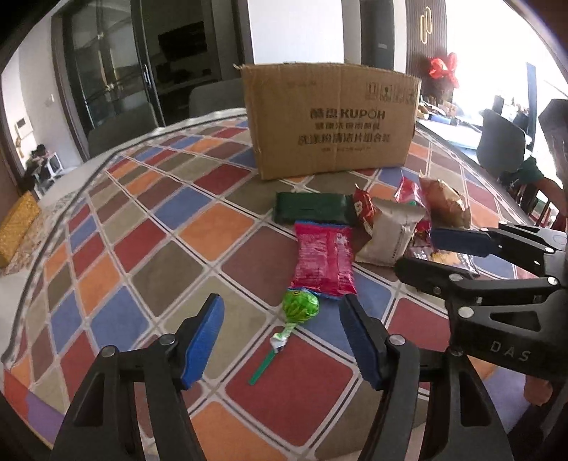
Prompt: What's the length of the vector from the white packet @ <391, 234> to the dark green packet @ <312, 207>?
Response: 9.1 centimeters

Prompt: Please tell me the depth of the point at <326, 166> as seen from the camera.
Response: 27.8 centimeters

Prompt: The open cardboard box @ <334, 117> is how far from the camera?
Response: 22.4 centimeters

Prompt: I'd like to know the distance between the green lollipop @ <300, 307> and the pink packet @ <325, 261>.
Response: 4.8 centimeters

Prompt: The point at <127, 94> is how far from the camera?
Response: 198.5 centimeters

Prompt: At what distance from the camera does the pink packet @ <325, 261> appear?
Response: 17.3 centimeters

Prompt: Between the white packet @ <391, 234> and the green lollipop @ <300, 307>, what's closest to the camera?
Response: The green lollipop

